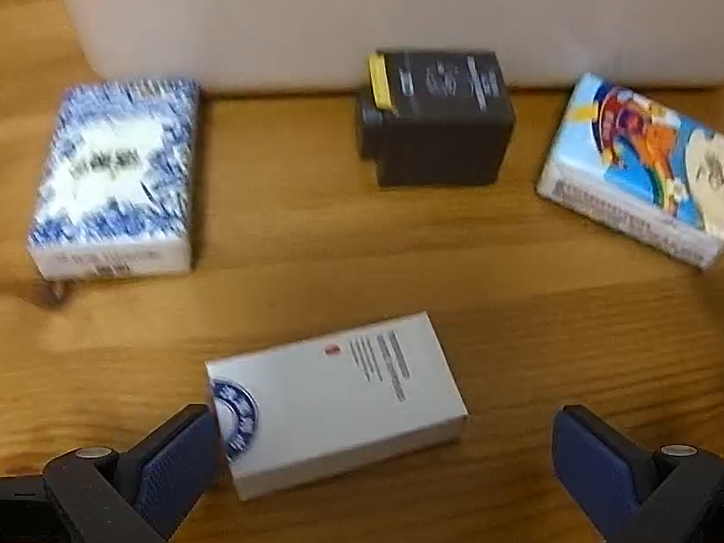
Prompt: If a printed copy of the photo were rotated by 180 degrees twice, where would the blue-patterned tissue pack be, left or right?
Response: Left.

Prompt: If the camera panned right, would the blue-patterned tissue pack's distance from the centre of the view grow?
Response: Yes.

